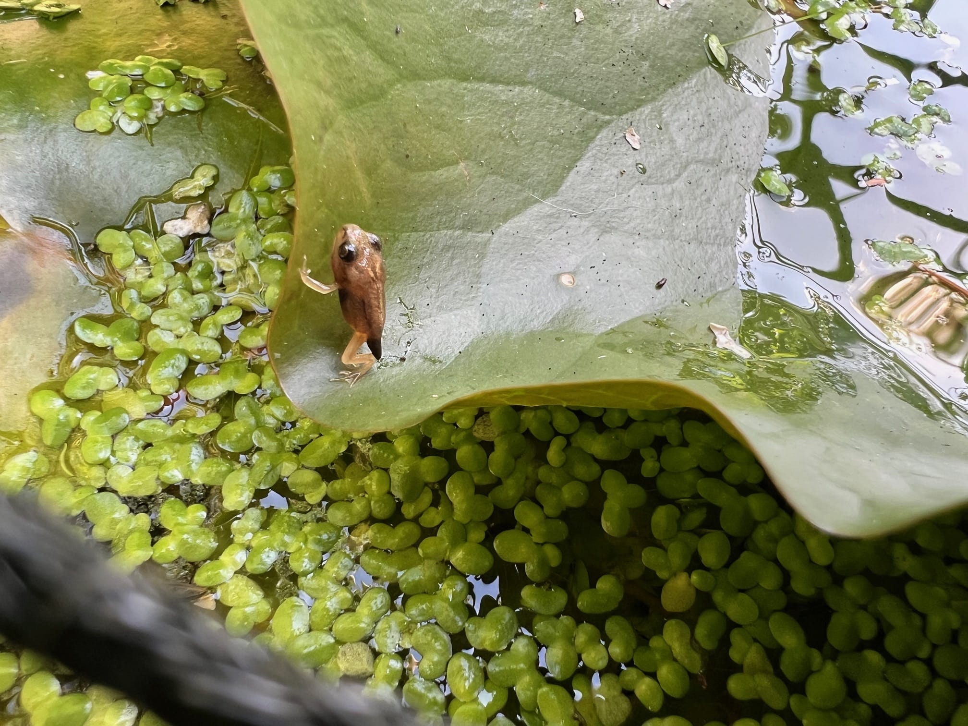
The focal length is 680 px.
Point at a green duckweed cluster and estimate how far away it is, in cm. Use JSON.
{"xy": [143, 92], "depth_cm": 8.0}
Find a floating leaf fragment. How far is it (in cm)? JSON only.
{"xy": [899, 252], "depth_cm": 6.9}
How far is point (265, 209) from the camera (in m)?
0.077
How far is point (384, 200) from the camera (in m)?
0.059
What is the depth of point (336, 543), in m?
0.064
